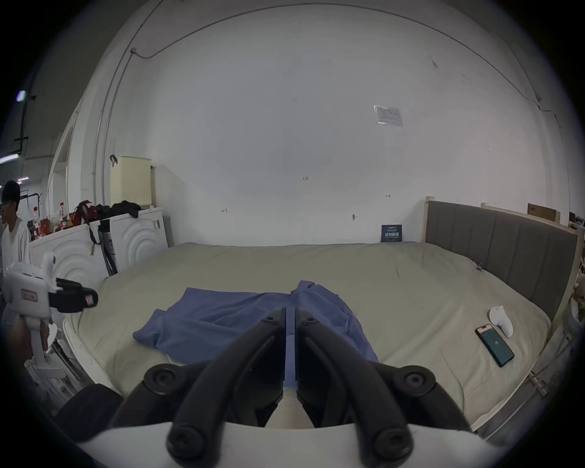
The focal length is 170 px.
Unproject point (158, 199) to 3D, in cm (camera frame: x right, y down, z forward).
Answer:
(-132.4, -34.1, 135.0)

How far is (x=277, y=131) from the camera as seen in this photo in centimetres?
111.9

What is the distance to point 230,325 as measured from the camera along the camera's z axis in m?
0.42

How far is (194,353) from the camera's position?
309 mm

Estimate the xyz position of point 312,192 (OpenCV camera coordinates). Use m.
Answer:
(0.140, -0.296, 1.193)

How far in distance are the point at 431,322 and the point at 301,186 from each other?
1085mm

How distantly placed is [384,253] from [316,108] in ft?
3.63

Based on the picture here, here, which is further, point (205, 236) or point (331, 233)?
point (205, 236)

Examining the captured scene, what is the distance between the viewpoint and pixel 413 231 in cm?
115.9

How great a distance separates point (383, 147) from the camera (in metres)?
1.06

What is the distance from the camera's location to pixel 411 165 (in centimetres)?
105.4

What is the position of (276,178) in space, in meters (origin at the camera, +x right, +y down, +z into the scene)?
(-0.119, -0.400, 1.199)

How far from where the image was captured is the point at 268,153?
1.16 m

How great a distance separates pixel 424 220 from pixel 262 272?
124.0cm

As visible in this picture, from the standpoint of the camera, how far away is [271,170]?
1189 millimetres

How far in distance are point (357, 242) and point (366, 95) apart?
1.16 meters

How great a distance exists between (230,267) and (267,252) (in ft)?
0.94

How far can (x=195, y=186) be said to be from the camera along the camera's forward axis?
50.35 inches

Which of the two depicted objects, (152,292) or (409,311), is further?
(152,292)

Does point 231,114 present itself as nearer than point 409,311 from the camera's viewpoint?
No

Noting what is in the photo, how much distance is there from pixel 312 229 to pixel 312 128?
745mm

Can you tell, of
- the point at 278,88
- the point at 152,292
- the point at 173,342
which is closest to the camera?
the point at 173,342

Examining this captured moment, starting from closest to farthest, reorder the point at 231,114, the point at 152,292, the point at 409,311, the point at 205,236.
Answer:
the point at 409,311 < the point at 152,292 < the point at 231,114 < the point at 205,236
